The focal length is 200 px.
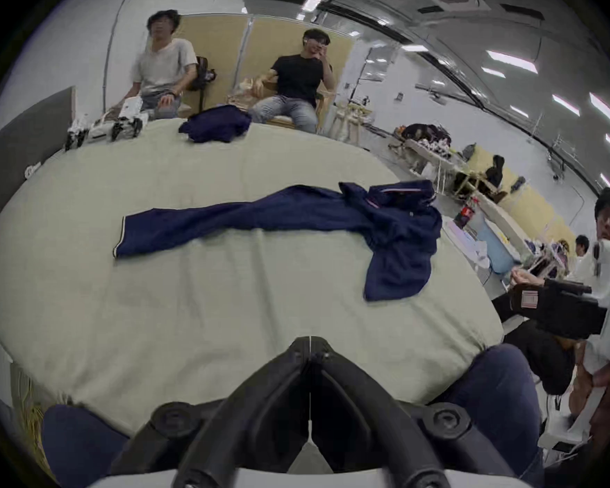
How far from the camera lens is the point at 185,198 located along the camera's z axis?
13.81 inches

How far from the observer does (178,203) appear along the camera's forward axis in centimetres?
33.4

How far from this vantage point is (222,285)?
0.809ft

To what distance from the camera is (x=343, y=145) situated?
987 millimetres

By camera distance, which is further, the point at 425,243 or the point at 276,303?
the point at 425,243

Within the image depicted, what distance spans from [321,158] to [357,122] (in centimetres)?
286.1

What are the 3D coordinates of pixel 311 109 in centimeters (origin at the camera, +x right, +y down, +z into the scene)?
(4.5, -102.6, 127.8)

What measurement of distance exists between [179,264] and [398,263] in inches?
14.25

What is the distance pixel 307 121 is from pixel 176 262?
4.228ft

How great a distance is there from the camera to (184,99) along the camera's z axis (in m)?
1.27

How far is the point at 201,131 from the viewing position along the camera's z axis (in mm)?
550

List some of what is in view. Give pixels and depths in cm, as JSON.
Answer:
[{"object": "navy long-sleeved shirt", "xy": [385, 223], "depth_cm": 38.4}]

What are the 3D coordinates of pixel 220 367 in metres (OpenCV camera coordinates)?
(-0.093, 0.132, 0.173)

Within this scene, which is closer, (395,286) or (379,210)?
(395,286)

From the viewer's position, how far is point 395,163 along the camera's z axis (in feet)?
10.55

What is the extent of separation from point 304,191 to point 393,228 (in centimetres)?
21.1

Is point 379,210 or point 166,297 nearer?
point 166,297

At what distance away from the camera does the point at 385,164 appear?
9.485ft
